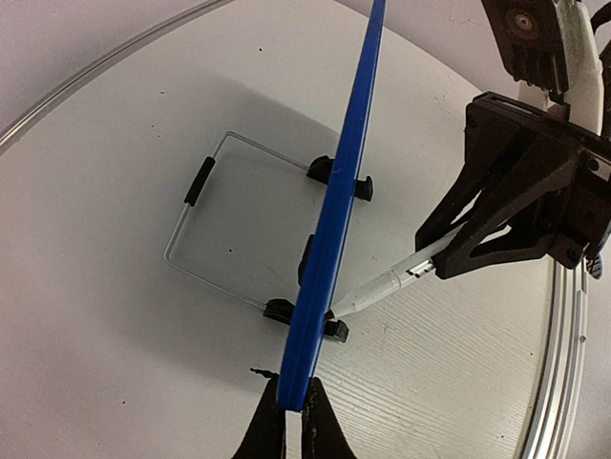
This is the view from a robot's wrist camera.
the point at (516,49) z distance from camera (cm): 11
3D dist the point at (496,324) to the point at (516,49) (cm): 33
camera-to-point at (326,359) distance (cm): 27
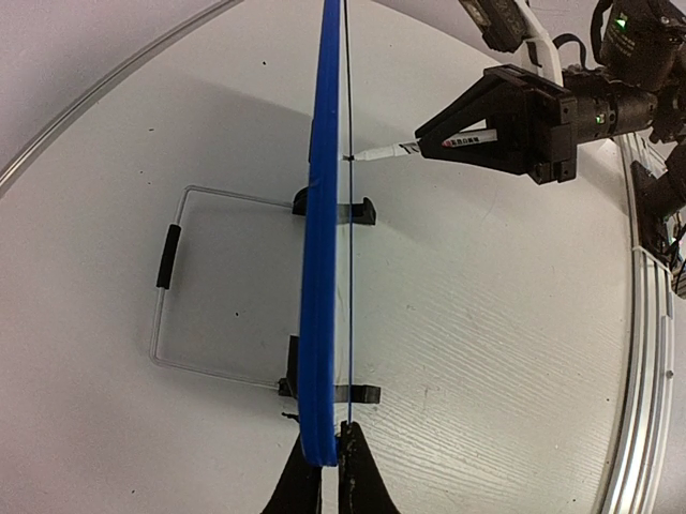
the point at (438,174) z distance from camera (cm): 38
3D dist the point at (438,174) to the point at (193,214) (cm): 26
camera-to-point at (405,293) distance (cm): 31
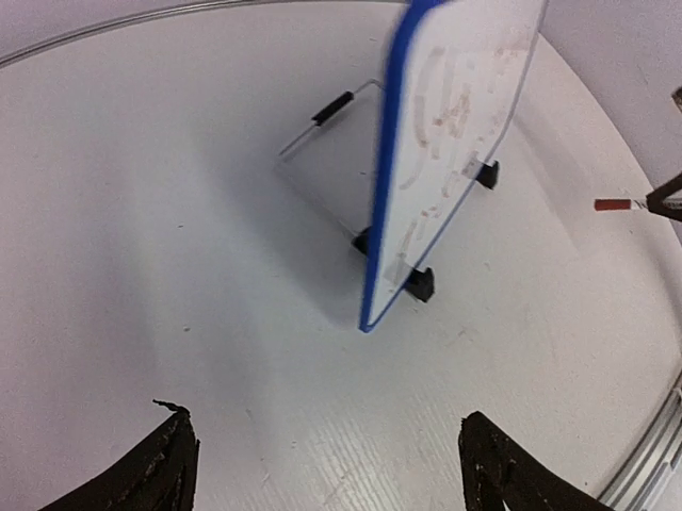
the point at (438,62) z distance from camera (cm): 11
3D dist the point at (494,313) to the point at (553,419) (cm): 12
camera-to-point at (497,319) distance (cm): 30
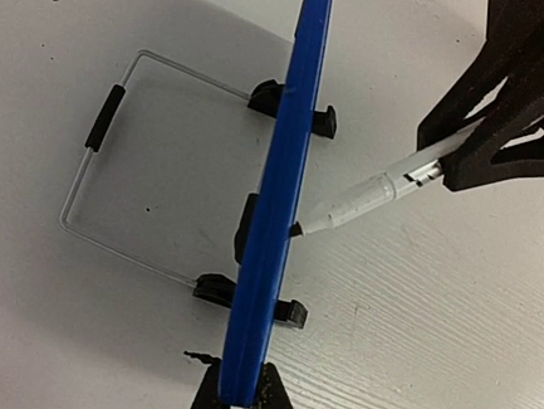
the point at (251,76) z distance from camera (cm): 35
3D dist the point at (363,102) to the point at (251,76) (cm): 11
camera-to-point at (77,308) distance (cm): 25
